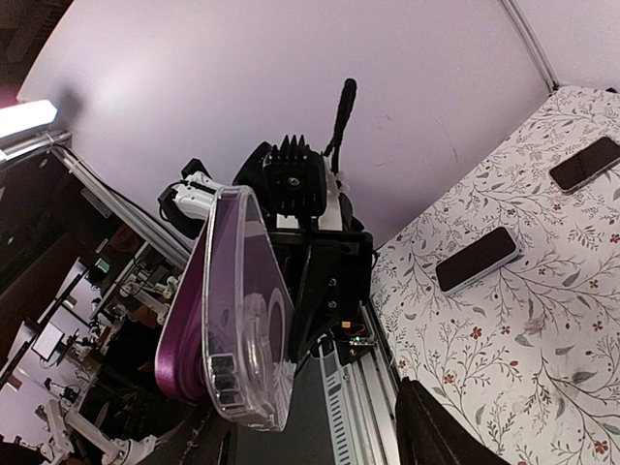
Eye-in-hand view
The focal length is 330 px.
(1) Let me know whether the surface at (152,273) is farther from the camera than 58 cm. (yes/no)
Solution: Yes
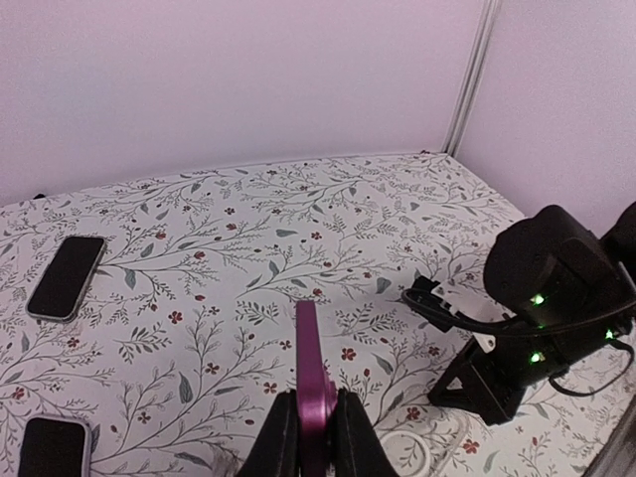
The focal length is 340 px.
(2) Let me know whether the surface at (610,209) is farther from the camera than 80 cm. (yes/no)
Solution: No
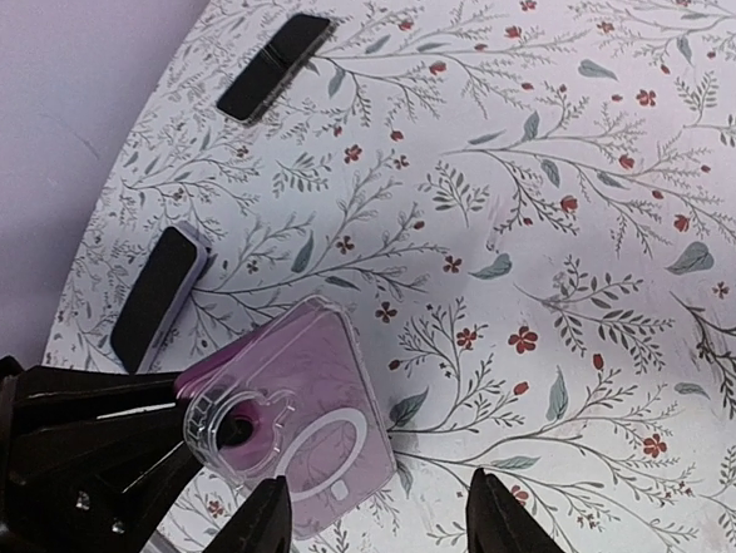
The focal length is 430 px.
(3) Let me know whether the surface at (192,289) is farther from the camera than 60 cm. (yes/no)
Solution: No
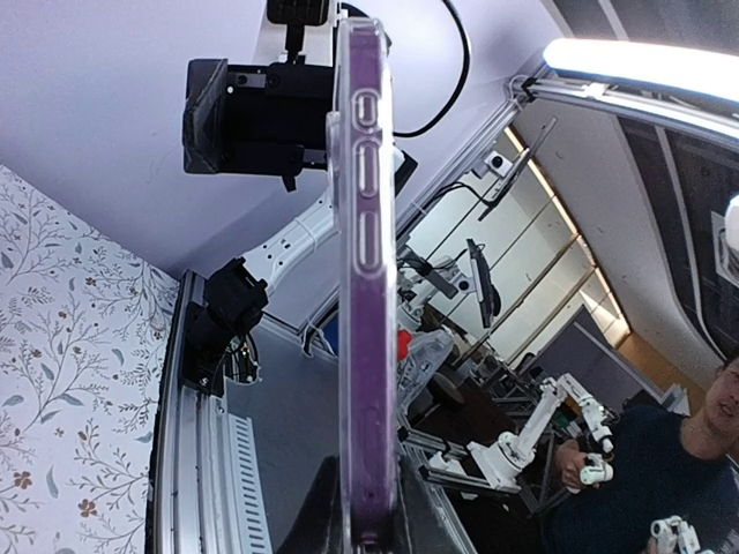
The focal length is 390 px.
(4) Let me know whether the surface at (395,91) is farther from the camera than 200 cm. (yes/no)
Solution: No
